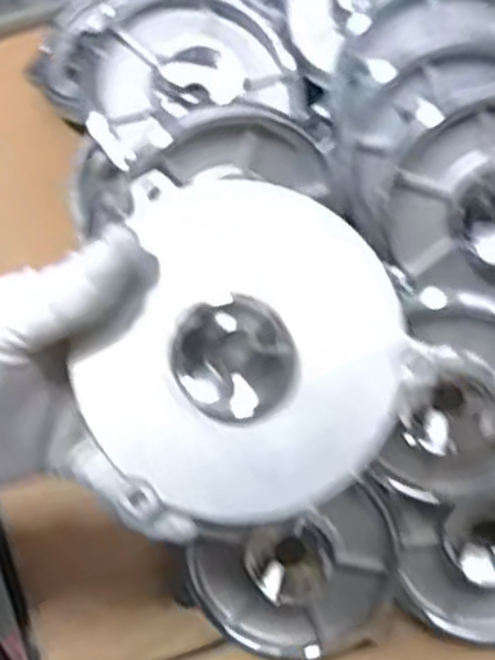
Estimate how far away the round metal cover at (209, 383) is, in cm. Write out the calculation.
Edges: (237, 179), (237, 527)
Actual size ≈ 11.7 cm
Apparent size = 527 − 179 = 348 px
Focal length ≈ 940 px
Depth = focal length × actual size ÷ apparent size = 940 × 11.7 ÷ 348 = 31.6 cm
